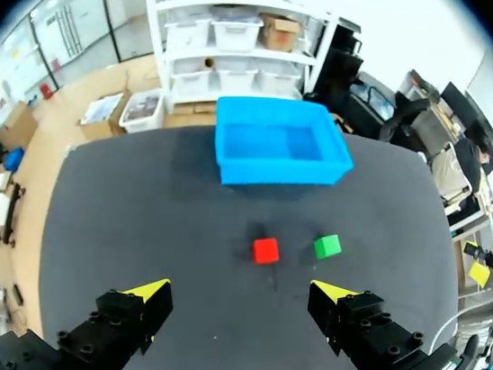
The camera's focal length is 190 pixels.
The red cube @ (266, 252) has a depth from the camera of 256 millimetres.
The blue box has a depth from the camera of 292 millimetres.
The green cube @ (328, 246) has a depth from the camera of 267 millimetres.
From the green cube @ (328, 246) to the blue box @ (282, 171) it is 138 millimetres.
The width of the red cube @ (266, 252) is 37 millimetres.
